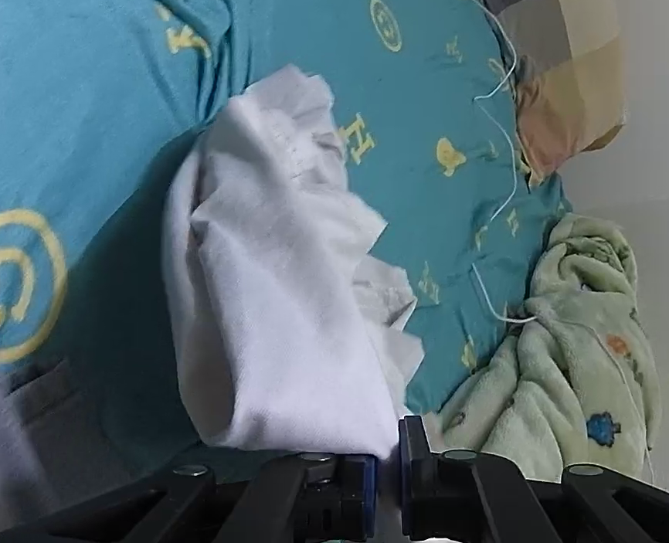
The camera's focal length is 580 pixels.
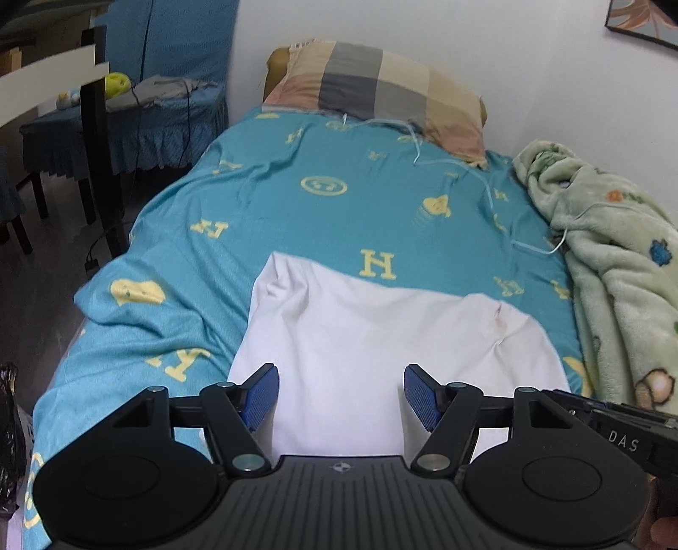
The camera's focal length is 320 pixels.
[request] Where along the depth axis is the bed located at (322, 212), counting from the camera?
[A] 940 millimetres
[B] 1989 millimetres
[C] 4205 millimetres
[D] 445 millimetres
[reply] D
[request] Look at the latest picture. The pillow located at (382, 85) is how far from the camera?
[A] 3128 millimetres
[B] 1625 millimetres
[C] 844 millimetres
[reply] C
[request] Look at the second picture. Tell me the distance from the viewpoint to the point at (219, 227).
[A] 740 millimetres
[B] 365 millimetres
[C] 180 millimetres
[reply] B
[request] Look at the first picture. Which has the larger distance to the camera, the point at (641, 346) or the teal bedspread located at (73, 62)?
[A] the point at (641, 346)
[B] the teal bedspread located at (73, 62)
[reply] A
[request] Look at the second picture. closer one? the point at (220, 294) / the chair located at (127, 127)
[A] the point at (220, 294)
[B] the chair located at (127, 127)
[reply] A
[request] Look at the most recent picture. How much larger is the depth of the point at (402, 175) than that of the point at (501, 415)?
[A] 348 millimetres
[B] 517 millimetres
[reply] B
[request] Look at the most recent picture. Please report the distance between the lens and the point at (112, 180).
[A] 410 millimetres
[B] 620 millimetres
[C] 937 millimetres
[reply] B
